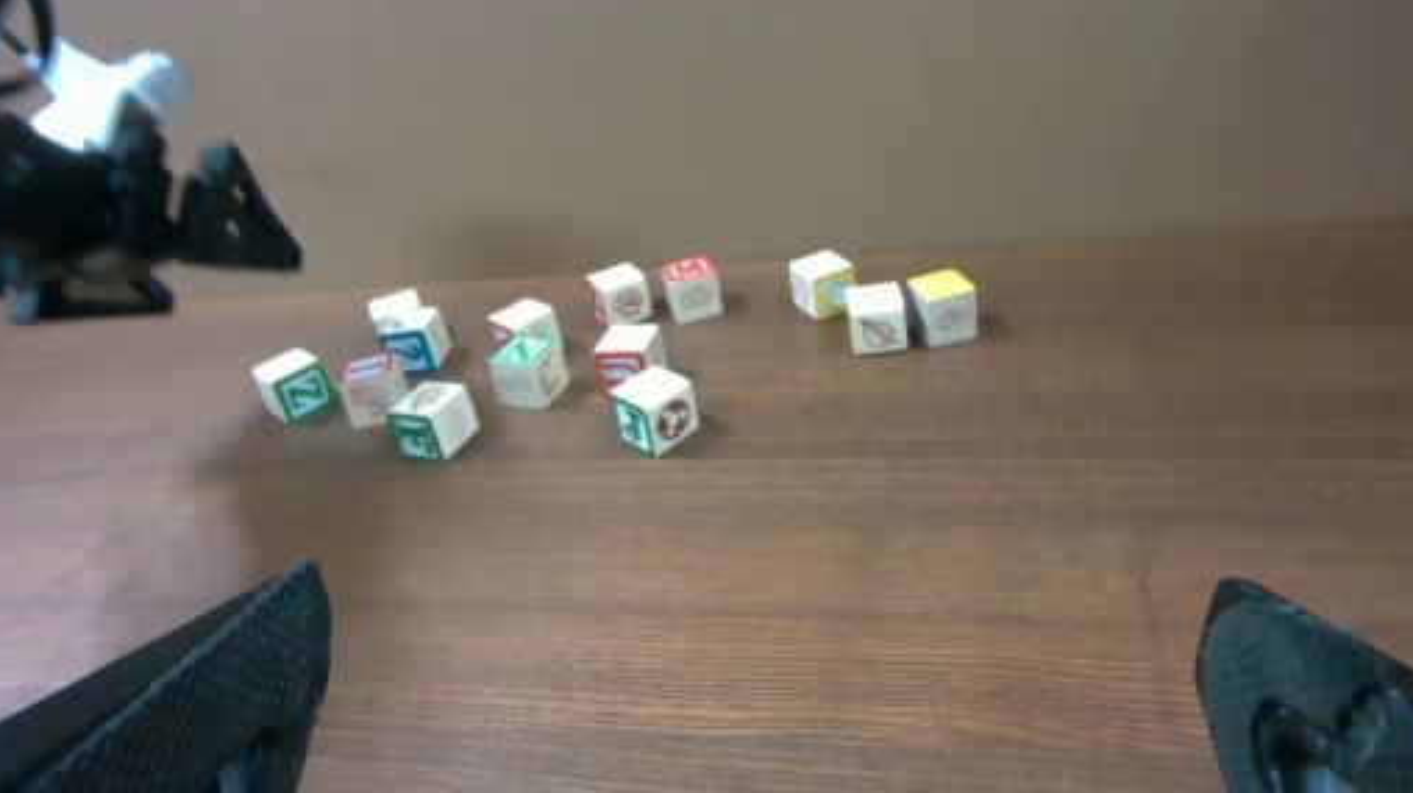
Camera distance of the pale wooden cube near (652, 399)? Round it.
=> 17 in
